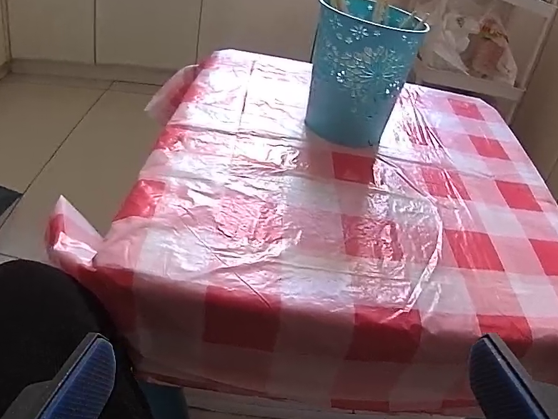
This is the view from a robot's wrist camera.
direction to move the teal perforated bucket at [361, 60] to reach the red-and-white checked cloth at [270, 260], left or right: left
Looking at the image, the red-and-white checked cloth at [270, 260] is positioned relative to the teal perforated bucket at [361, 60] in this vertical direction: down.
